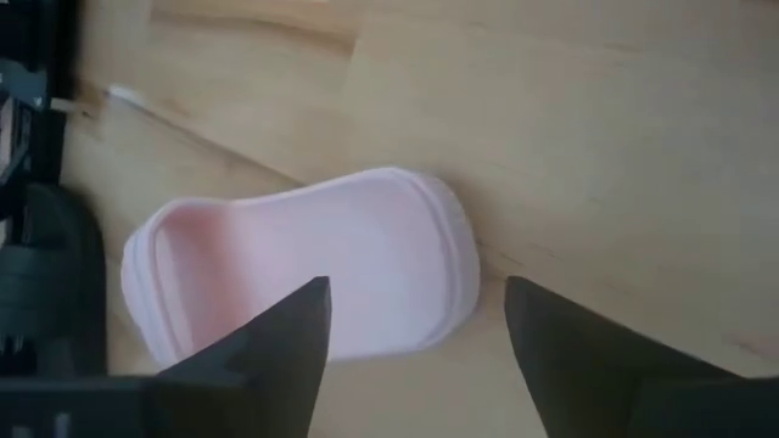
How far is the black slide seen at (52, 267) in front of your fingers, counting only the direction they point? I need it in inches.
8.0 inches
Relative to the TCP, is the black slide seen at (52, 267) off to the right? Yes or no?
no
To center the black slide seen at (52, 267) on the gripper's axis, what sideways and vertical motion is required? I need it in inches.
11.8 inches to the left, then 3.9 inches down
